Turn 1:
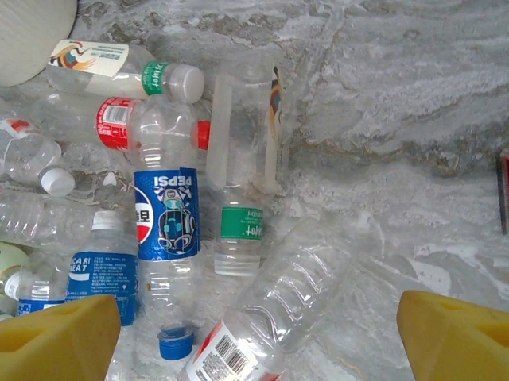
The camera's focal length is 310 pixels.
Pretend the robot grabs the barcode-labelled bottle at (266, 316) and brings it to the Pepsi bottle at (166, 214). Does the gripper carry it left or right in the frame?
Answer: left
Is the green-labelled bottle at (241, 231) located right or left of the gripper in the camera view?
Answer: left
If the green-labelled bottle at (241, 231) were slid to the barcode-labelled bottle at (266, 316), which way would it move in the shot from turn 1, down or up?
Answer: down
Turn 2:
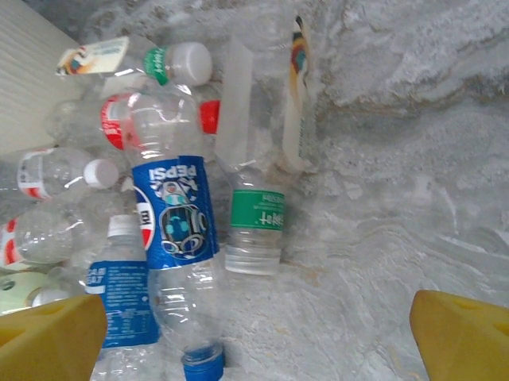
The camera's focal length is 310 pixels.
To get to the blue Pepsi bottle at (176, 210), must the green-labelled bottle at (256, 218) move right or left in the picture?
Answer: left
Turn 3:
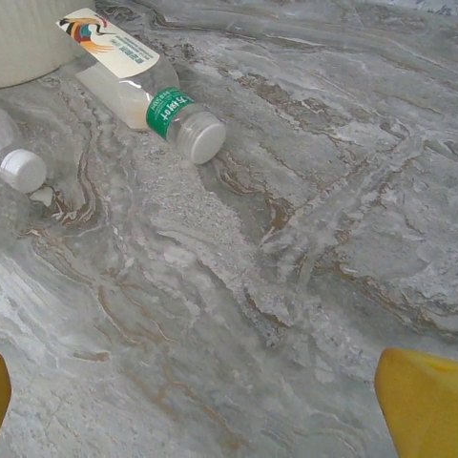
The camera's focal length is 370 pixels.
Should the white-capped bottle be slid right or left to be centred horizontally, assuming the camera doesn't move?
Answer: right
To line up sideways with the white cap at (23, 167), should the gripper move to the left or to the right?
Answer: left
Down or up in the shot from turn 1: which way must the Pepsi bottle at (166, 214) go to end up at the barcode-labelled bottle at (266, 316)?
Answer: down
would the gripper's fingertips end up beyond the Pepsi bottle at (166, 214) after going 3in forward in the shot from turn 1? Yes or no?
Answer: no
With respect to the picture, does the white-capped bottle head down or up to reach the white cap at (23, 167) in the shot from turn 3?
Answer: down
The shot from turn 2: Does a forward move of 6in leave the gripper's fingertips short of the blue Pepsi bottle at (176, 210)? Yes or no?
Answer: no
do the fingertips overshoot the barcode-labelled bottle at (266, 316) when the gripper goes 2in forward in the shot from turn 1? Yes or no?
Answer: no
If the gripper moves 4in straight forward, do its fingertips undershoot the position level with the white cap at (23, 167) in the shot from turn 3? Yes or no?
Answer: yes
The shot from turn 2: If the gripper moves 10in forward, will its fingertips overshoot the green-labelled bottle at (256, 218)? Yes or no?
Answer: yes
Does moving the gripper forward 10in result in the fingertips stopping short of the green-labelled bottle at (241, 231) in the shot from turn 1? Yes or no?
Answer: no
